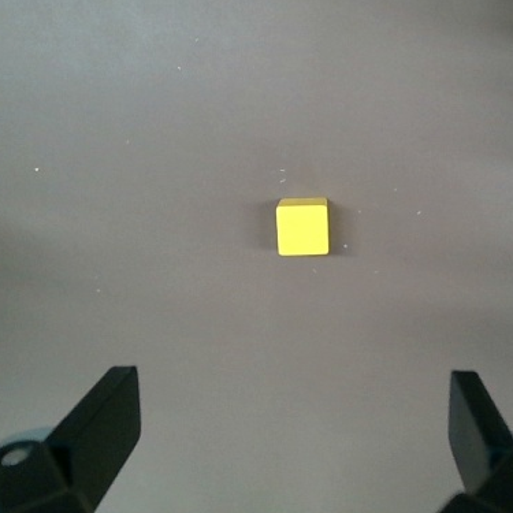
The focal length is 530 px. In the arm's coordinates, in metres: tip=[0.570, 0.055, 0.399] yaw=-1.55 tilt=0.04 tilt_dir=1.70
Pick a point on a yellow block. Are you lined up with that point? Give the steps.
Yellow block: at (301, 216)
Going straight down, the gripper lands at: (334, 201)
Gap right in the picture ≈ -0.031 m
Gap up in the picture ≈ -0.007 m
Picture right, in the arm's axes = (cos(yaw), sin(yaw)) = (cos(-1.55), sin(-1.55)) = (0.021, -1.000)
Picture up, in the arm's axes = (-sin(yaw), cos(yaw)) = (1.000, 0.021)
Move = gap right × picture right + gap up × picture up = -0.031 × (0.021, -1.000) + (-0.007) × (1.000, 0.021) = (-0.008, 0.031) m
New position = tip + move = (0.570, 0.055) + (-0.008, 0.031) = (0.562, 0.086) m
Length of the move = √((-0.008)² + 0.031²) = 0.032 m
Lined up (within 0.02 m)? 0.032 ≥ 0.02, so no
